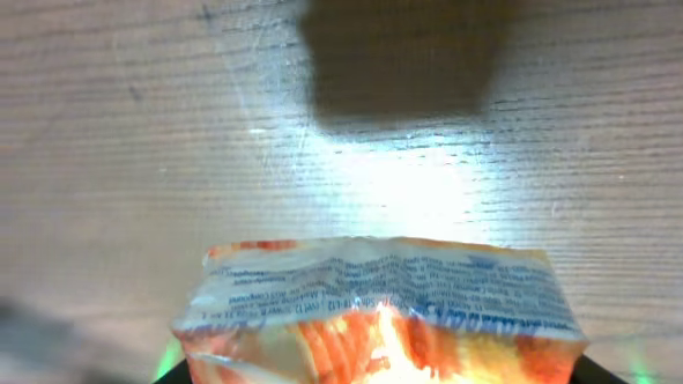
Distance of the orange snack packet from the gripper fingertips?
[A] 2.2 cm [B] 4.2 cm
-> [B] 4.2 cm
